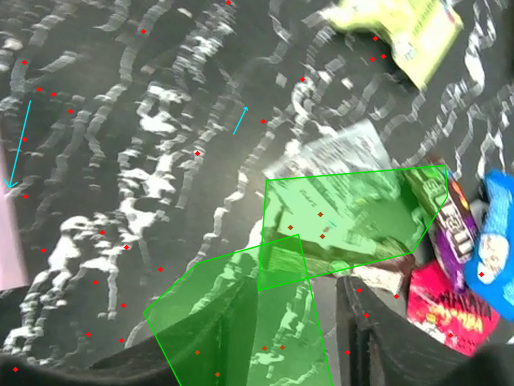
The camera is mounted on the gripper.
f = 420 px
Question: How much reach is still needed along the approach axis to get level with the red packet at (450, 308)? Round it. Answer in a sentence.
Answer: The gripper's remaining advance to be level with the red packet at (450, 308) is 4 inches.

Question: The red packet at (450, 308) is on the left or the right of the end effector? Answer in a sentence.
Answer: To line up with the red packet at (450, 308), the gripper must shift right.

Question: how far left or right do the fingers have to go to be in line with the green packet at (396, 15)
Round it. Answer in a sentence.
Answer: In the left-right direction, the green packet at (396, 15) is displaced from the claw by 3 inches to the right.

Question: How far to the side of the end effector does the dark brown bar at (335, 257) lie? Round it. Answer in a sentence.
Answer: The arm's lateral step to align the jaws with the dark brown bar at (335, 257) is 1 inch to the right.

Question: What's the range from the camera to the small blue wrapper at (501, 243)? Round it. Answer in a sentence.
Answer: The camera sees the small blue wrapper at (501, 243) at a depth of 13 inches.

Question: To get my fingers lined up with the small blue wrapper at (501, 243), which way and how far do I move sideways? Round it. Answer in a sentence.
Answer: Seen from the wrist camera, the small blue wrapper at (501, 243) is offset from the fingertips by 6 inches to the right.

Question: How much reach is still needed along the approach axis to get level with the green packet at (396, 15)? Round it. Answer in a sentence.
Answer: To be level with the green packet at (396, 15), the gripper must still advance 11 inches.

